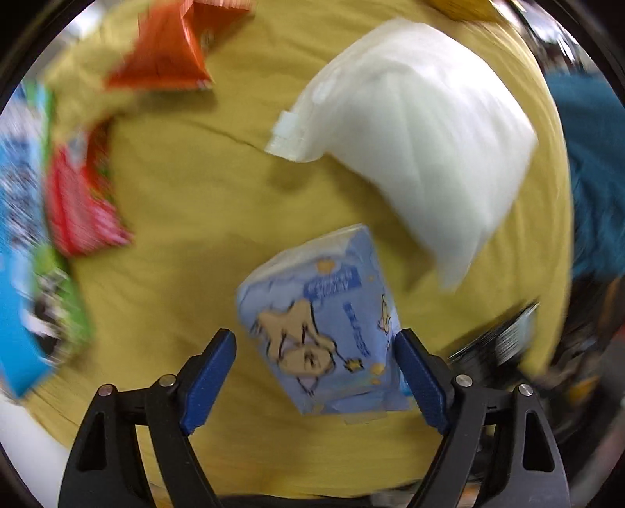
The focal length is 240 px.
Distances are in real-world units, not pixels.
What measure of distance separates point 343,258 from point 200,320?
98 mm

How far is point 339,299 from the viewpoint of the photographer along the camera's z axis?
9.1 cm

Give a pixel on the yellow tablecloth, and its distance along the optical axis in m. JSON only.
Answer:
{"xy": [188, 203], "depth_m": 0.116}

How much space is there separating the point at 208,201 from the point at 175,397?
9.6 cm

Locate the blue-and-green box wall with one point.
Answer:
(24, 281)

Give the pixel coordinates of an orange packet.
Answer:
(164, 55)

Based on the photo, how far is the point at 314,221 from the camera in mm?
120

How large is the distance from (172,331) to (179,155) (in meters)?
0.11

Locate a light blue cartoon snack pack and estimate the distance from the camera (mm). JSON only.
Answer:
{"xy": [320, 324], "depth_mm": 94}

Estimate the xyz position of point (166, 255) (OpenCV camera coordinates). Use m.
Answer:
(-0.087, -0.005, 0.123)

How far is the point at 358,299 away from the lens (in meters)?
0.09

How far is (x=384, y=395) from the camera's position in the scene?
0.10 meters

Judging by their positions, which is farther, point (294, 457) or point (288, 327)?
point (294, 457)

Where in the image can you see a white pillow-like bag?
[414,141]

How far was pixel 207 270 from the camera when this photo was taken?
0.12m

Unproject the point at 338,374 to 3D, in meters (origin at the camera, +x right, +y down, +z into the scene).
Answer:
(0.011, 0.050, 0.101)

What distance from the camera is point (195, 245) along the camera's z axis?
0.12m

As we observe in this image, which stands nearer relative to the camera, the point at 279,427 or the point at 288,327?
the point at 288,327

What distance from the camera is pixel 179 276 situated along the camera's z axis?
126mm

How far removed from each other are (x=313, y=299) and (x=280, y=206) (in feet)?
0.17

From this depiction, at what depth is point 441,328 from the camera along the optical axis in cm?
13.5

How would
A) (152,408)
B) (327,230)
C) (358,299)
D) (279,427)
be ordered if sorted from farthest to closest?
(279,427)
(327,230)
(358,299)
(152,408)

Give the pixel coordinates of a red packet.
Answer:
(78, 203)
